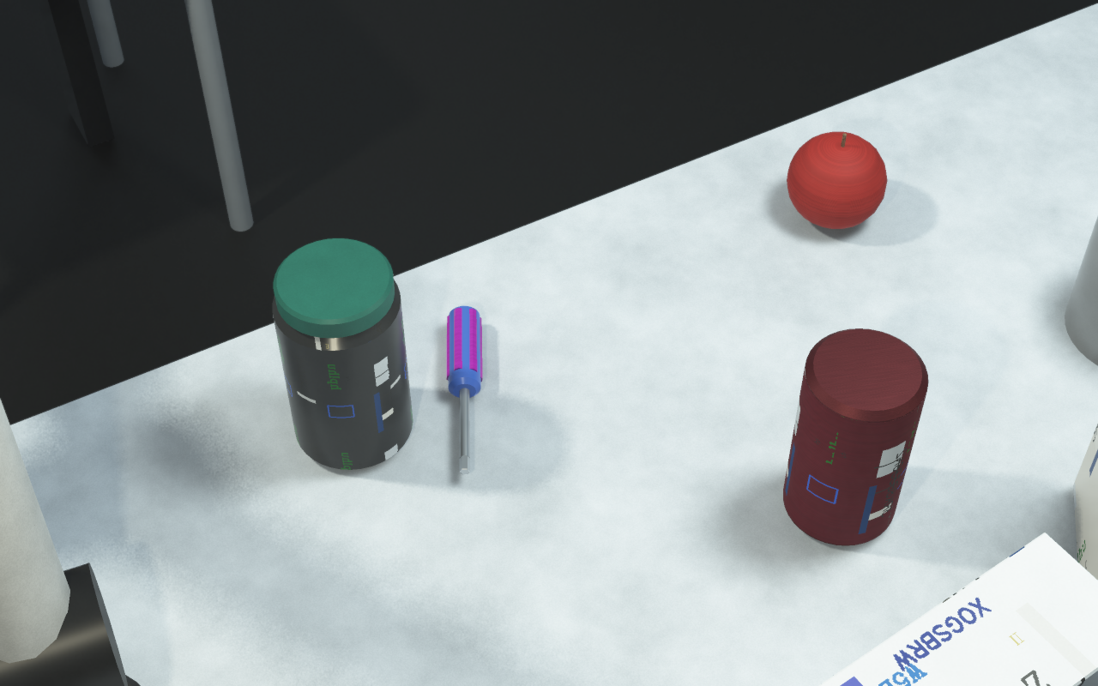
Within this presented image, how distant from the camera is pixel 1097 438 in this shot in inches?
36.70

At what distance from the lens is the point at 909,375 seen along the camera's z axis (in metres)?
0.879

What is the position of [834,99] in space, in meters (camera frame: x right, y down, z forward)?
(0.375, -0.320, 2.163)

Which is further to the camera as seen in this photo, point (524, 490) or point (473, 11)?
point (473, 11)

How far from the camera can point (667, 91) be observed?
85.64 inches

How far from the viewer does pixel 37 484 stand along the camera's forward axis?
984mm

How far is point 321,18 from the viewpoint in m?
2.281

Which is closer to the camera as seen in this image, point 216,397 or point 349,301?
point 349,301

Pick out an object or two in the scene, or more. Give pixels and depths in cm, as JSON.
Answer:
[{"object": "can", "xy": [853, 435], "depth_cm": 87.3}, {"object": "jar", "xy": [343, 352], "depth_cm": 90.5}]

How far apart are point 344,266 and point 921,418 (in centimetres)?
36.9

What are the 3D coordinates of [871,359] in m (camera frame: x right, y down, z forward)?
(0.174, 0.009, 0.886)

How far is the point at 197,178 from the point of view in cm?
206.4

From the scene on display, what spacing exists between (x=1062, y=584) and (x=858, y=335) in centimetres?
29.9

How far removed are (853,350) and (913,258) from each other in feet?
0.786

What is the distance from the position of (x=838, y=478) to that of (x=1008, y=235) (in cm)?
30.6

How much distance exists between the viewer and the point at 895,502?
3.089 feet

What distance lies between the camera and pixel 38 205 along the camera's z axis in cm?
203.2

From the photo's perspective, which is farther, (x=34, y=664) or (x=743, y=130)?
(x=743, y=130)
